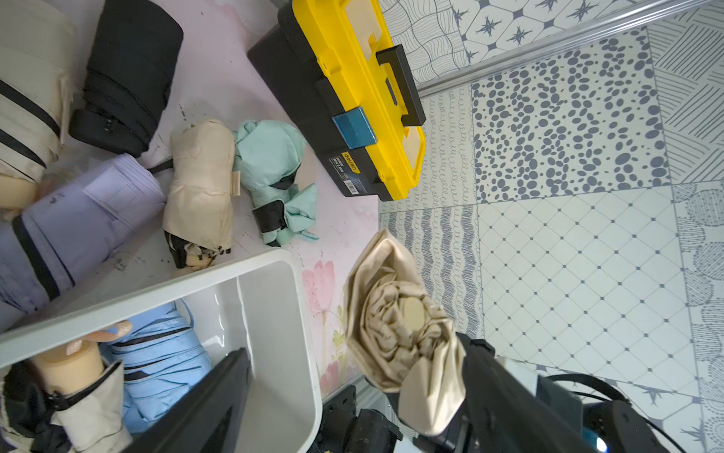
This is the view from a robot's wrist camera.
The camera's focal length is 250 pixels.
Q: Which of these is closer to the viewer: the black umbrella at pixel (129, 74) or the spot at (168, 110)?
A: the black umbrella at pixel (129, 74)
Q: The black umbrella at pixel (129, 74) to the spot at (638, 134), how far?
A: ~84.1 cm
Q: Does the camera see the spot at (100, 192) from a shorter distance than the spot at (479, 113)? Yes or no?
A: yes
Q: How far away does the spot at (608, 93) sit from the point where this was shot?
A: ~54.9 cm
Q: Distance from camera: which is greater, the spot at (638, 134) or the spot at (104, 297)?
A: the spot at (638, 134)
